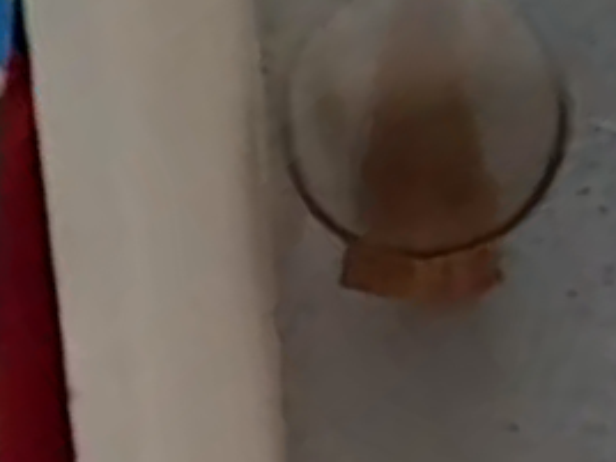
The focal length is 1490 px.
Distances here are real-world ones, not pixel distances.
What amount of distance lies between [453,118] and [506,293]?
0.105 m

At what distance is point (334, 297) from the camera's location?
0.763 m

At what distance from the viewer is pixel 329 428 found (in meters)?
0.791

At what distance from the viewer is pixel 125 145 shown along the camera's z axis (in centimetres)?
69.4

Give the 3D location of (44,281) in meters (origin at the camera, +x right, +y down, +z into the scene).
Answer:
(-0.141, 0.027, 0.805)

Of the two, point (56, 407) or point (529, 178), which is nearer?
point (529, 178)

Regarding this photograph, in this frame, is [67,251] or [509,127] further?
[67,251]

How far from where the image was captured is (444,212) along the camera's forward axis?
72.5cm

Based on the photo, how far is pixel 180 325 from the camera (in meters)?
0.726

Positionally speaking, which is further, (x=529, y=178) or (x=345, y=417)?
(x=345, y=417)

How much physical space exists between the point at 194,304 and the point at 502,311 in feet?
0.516

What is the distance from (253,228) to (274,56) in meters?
0.088

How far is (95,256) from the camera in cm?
73.9

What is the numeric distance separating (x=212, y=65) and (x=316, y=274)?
12.6cm

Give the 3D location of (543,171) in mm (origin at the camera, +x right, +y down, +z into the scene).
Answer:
(108, -27, 684)

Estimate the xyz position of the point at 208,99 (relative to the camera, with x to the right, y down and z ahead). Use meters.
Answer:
(-0.047, -0.062, 0.705)

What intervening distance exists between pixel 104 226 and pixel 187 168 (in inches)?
2.08

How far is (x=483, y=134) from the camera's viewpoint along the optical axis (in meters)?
0.695

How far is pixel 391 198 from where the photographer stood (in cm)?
74.3

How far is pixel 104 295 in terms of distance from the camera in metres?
0.741

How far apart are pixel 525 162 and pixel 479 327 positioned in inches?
4.32
